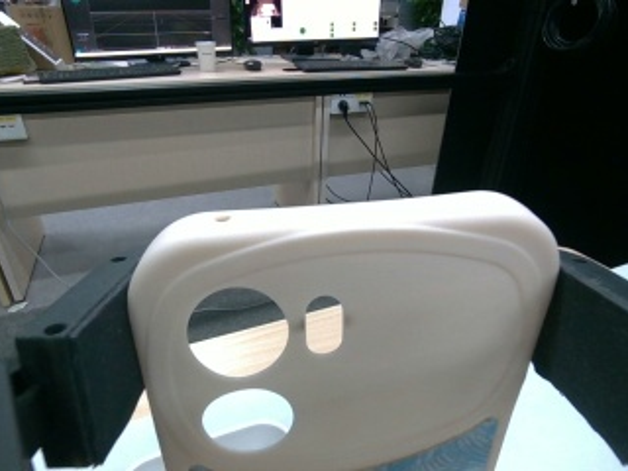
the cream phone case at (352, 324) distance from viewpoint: 82 mm
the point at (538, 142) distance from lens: 1327 mm
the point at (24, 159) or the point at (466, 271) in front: The point at (466, 271)
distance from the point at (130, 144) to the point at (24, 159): 331 mm
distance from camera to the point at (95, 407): 67 mm
